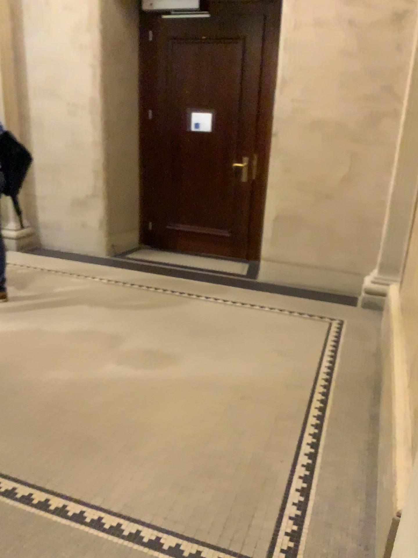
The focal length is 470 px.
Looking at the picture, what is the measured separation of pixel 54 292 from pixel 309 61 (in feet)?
9.26

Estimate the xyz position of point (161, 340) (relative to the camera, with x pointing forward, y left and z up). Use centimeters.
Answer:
(323, 34, -43)

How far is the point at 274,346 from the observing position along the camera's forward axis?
3.22m

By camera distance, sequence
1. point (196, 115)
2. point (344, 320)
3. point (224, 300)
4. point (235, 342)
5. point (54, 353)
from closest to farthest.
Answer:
point (54, 353) → point (235, 342) → point (344, 320) → point (224, 300) → point (196, 115)

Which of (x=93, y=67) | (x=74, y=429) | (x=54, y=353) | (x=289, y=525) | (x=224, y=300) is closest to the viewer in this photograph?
(x=289, y=525)

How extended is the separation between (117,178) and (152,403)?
3.08m

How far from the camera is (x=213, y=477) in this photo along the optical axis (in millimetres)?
2012

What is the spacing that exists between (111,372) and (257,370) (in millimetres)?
884

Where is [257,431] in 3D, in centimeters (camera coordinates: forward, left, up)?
(233, -23, -76)

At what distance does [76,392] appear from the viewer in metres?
2.58

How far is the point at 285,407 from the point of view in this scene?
253 centimetres

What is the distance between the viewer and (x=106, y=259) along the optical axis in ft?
16.0

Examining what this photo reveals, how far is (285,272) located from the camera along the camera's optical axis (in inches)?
173

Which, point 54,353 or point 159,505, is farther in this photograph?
point 54,353

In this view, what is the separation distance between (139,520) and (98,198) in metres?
3.58

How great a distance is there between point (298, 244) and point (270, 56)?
66.0 inches

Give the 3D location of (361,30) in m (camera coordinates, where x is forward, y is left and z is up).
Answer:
(3.60, -1.16, 1.89)

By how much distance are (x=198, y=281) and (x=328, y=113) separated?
1832 millimetres

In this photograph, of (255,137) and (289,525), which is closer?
(289,525)

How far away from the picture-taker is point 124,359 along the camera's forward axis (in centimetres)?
294

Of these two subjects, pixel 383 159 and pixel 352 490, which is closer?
pixel 352 490

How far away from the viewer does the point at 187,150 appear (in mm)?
4984

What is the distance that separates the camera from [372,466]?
2.13 m
